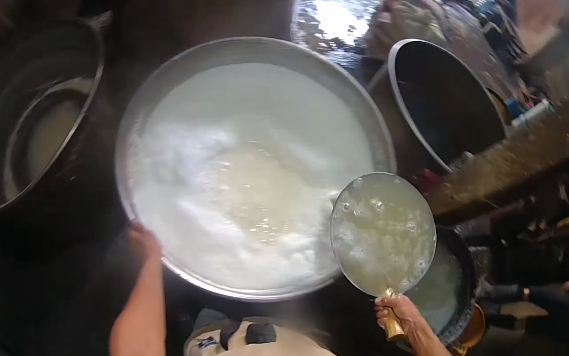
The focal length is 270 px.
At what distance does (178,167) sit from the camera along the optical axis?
0.73 meters

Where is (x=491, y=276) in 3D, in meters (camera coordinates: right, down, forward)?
(1.997, 0.936, 1.955)

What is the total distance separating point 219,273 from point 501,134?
1434mm

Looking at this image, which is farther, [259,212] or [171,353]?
[171,353]

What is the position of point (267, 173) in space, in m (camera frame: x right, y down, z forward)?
(-0.049, -0.012, 0.793)

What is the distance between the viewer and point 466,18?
2770 millimetres

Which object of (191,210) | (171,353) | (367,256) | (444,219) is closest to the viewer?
(367,256)

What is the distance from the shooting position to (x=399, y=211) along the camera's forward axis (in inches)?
23.95

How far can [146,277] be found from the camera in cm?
41.5

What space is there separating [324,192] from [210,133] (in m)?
0.38

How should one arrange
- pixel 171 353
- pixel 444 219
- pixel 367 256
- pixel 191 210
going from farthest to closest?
1. pixel 171 353
2. pixel 444 219
3. pixel 191 210
4. pixel 367 256

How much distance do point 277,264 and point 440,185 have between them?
0.59 m

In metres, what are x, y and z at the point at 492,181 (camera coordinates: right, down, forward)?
(0.566, 0.004, 0.589)

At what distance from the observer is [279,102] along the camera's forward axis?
2.807 ft

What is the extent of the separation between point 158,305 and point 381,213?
499mm

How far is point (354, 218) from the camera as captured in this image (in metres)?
0.59

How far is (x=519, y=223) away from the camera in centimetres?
162.5

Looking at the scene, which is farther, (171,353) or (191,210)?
(171,353)

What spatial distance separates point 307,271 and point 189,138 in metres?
0.50

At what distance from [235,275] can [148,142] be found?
442 millimetres

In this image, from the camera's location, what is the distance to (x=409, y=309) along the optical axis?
47.1cm

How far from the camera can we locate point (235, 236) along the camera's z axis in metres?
0.72

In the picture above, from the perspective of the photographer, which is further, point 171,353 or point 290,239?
point 171,353
